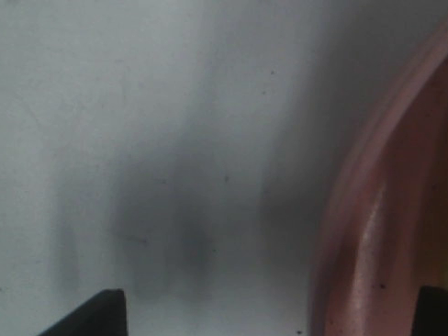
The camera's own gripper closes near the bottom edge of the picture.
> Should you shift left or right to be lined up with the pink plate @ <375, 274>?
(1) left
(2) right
(2) right
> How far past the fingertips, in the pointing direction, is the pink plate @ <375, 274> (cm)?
1.5 cm
